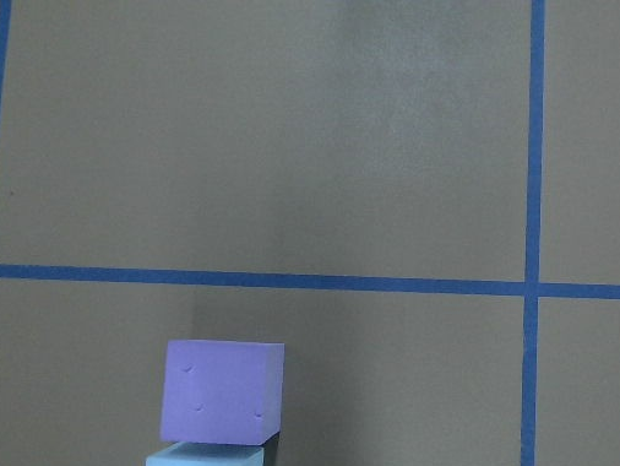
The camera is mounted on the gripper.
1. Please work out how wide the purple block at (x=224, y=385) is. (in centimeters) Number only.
7.6
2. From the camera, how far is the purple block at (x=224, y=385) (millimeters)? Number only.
346
